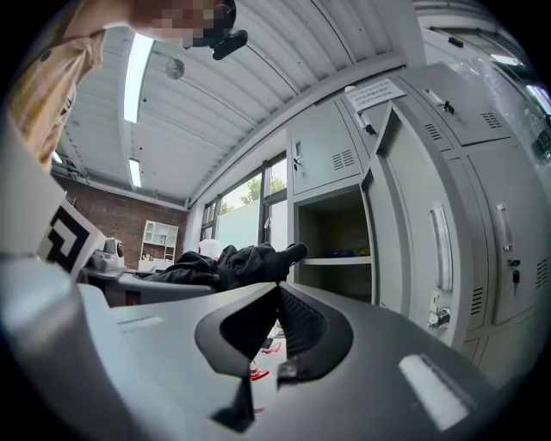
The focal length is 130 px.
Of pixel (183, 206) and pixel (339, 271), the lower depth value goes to pixel (339, 271).
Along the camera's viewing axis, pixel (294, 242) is 0.442 meters out.
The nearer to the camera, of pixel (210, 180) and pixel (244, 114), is pixel (244, 114).
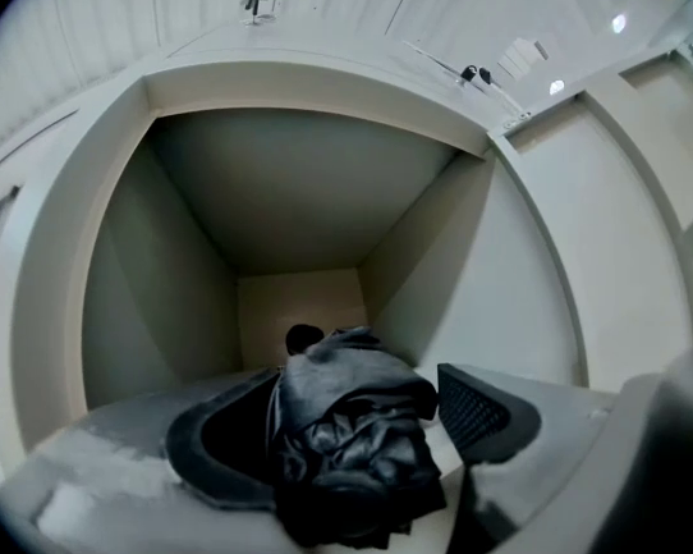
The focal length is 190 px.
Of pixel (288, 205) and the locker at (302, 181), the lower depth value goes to the locker at (302, 181).
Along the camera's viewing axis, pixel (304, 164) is 0.149 meters out.
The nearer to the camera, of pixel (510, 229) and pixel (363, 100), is pixel (363, 100).
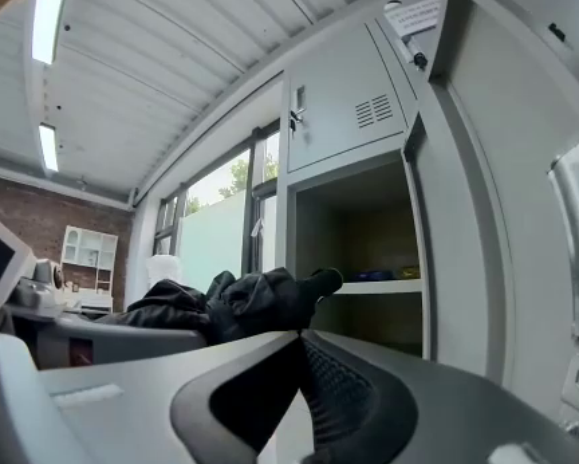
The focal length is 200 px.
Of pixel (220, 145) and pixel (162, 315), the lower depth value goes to pixel (162, 315).
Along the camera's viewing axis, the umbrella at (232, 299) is 0.178 meters out.
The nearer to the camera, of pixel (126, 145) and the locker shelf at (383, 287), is the locker shelf at (383, 287).
